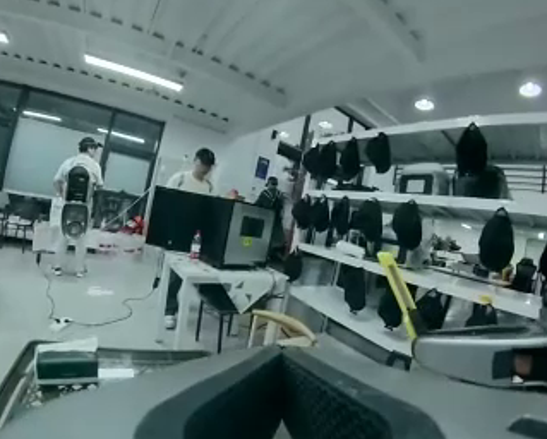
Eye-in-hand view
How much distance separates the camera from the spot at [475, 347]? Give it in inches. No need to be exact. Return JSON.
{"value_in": 5}
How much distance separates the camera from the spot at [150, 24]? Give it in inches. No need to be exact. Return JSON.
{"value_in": 86}
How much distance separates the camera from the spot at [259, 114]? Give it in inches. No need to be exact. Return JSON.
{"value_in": 163}
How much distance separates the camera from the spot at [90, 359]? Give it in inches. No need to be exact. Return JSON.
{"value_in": 20}
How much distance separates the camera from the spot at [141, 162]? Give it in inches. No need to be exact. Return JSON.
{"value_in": 171}
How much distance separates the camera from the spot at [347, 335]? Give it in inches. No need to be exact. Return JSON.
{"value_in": 86}
